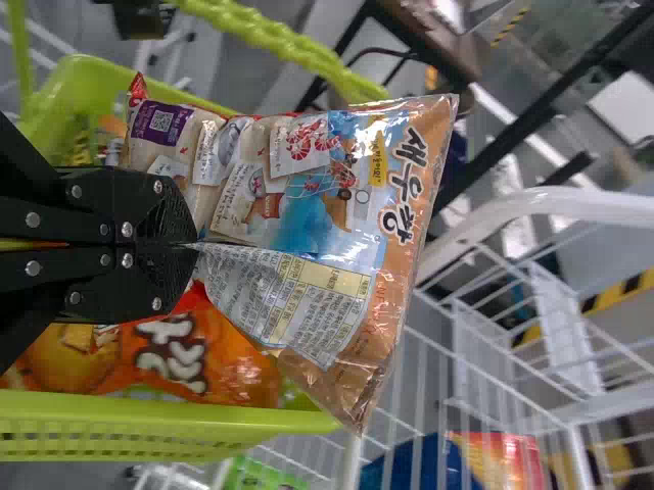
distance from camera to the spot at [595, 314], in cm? Maybe 171.7 cm.
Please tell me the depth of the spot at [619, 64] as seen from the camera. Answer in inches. Its depth is about 54.9 in.
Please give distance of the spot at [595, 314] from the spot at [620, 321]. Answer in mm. It's about 117 mm.
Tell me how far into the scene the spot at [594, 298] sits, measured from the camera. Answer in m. The camera is 1.763 m from the spot at [594, 298].
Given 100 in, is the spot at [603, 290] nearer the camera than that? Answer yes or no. Yes
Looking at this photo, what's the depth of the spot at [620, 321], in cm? It's 160.5 cm away.
